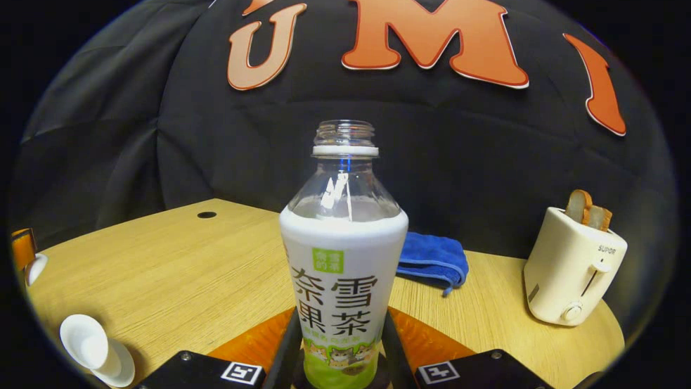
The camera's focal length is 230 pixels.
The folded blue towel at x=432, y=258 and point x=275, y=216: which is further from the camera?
Looks like point x=275, y=216.
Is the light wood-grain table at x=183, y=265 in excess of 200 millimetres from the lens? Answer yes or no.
Yes.
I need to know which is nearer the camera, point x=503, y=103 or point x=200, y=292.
It's point x=200, y=292.
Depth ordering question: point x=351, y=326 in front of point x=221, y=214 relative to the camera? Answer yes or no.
Yes.
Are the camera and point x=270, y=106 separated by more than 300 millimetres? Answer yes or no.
Yes.
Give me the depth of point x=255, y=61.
I'd estimate 433 millimetres.
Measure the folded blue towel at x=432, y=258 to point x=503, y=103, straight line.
Looks like 310 millimetres.
